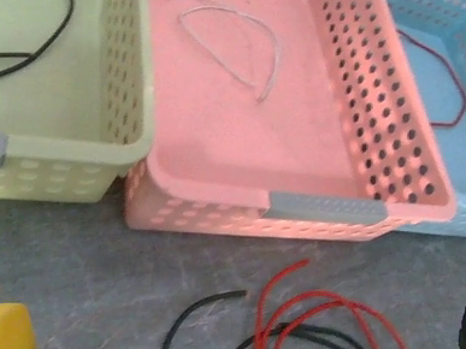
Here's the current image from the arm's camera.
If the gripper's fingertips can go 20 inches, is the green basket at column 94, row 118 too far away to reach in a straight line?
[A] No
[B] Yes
[A]

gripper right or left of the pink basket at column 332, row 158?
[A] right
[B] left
[B]

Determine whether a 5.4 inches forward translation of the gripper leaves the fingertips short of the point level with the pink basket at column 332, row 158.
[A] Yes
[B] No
[A]

